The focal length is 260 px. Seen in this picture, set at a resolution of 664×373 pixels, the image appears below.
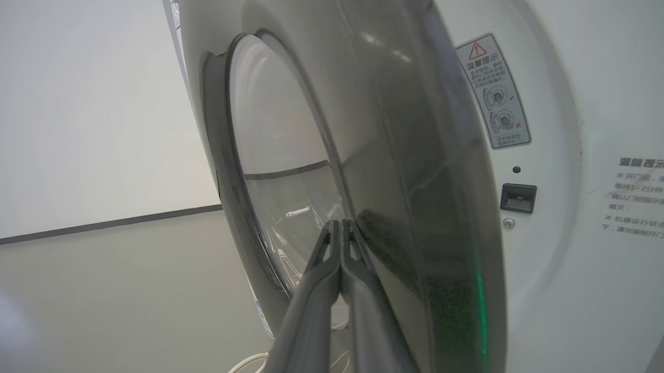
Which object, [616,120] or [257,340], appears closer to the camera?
[616,120]

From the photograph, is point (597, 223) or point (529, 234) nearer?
point (597, 223)

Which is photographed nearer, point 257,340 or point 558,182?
point 558,182

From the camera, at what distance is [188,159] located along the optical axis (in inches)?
56.53

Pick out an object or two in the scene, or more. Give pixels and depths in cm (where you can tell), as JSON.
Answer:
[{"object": "machine", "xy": [572, 259], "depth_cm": 15.7}, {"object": "glass", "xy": [289, 200]}]

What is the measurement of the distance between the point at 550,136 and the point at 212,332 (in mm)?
801

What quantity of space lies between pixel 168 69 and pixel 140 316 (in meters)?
1.186

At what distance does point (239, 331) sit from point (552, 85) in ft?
2.530

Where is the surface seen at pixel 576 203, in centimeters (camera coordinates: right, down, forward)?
(14.7, 1.0, 14.9)

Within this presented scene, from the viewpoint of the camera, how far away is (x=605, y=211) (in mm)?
136

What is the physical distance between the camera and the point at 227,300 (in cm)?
77.3

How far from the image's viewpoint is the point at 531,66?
145 mm

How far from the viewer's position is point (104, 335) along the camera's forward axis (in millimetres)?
678

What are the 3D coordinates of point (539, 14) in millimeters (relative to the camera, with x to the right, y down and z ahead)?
(111, -93, 131)

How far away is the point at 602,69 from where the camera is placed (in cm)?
12.0

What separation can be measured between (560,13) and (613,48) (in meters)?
0.030

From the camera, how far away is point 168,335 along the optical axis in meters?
0.673

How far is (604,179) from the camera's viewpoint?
13.2 cm
